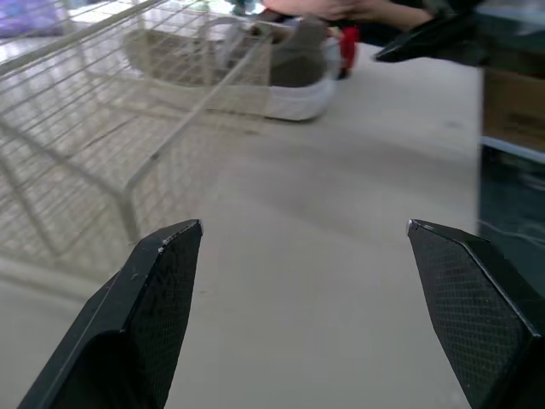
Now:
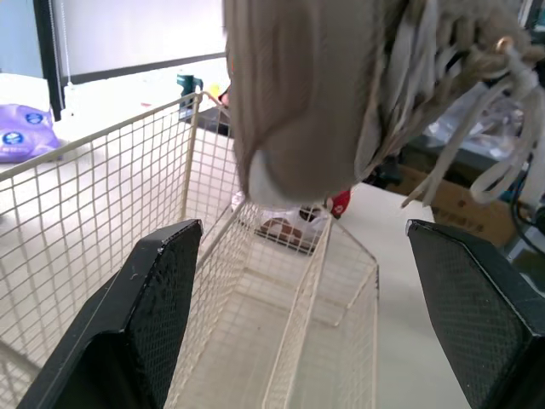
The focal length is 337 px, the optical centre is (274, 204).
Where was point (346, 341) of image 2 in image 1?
[310, 167]
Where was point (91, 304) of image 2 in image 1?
on the gripper
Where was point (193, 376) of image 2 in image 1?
[120, 172]
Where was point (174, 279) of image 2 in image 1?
on the gripper
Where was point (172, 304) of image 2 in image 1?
on the gripper
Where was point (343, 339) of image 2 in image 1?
[307, 166]
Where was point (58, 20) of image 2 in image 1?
out of view
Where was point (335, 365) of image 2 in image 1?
[286, 183]
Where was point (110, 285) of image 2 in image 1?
on the gripper
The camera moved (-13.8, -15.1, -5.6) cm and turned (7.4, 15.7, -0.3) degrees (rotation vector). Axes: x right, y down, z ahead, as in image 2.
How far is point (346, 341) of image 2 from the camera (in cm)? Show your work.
In image 1: (310, 167)
Lens distortion: small
Without the rotation = (310, 167) rotated by (-7.4, -15.7, 0.3) degrees = (217, 211)
Parallax in y = 211 - 341 = -130 px
Pixels from centre = 211 - 204 = 7 px
Depth = (focal length * move down - pixels from centre * move ahead) / parallax = (337 * (-15.1) - 7 * (-5.6)) / (-130) = (-5088.7 - (-39.2)) / (-130) = -5049.5 / (-130) = 38.8 cm
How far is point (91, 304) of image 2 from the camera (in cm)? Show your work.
In image 1: it moves with the camera, so can't triangulate
Depth by eye ≈ 6.1 cm
